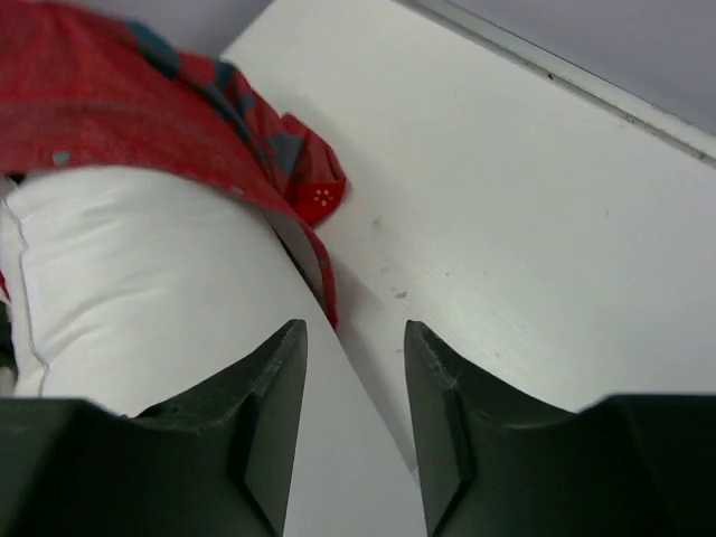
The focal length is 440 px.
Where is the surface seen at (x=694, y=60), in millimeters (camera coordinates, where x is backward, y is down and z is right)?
(-376, -177, 293)

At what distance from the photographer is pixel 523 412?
7.0cm

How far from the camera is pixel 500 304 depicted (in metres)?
0.439

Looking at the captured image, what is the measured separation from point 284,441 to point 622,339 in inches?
14.97

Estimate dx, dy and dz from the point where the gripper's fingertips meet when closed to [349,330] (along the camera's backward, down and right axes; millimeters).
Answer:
(-345, 51, -5)

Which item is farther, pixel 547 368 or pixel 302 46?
pixel 302 46

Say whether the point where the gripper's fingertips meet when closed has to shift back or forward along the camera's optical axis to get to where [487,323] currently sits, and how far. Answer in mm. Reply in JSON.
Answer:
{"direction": "forward", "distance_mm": 289}

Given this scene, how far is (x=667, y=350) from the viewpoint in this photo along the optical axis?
0.371 metres

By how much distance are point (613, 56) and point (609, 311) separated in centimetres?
25.9

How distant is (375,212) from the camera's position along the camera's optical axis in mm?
535

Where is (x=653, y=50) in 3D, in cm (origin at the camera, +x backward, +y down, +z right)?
(-39.9, -19.8, 27.5)

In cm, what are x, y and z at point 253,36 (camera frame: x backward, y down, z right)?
(-76.6, -40.3, -17.6)

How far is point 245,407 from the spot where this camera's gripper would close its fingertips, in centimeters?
7.6

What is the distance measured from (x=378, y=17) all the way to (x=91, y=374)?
24.44 inches

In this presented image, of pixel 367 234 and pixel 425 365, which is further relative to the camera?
pixel 367 234

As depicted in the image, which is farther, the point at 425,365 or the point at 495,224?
the point at 495,224

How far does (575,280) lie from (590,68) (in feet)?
0.800

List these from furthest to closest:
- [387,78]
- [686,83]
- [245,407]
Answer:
[387,78] → [686,83] → [245,407]

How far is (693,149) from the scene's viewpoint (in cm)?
42.2

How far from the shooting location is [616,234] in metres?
0.419

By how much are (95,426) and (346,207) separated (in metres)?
0.526

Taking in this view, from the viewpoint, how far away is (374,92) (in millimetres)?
606

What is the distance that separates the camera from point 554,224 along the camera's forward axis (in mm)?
446

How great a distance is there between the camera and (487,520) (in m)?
0.063

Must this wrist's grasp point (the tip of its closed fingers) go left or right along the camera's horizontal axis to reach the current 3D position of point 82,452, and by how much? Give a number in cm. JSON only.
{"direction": "left", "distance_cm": 2.2}

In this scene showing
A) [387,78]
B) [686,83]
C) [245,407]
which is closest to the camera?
[245,407]

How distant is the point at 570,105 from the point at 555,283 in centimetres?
20.8
